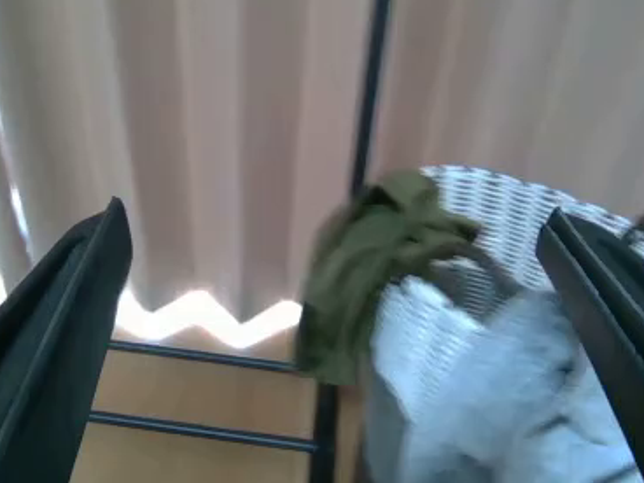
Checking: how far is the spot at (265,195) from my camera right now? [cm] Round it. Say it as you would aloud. one hundred one centimetres
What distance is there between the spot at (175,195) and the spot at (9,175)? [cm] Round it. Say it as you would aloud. twenty-eight centimetres
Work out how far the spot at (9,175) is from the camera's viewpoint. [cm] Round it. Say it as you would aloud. ninety-four centimetres
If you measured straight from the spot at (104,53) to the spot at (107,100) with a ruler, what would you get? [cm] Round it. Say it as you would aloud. eight centimetres
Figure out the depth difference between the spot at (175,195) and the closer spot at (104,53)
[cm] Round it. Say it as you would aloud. fourteen centimetres
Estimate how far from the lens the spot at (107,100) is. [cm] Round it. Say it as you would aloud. eighty-nine centimetres
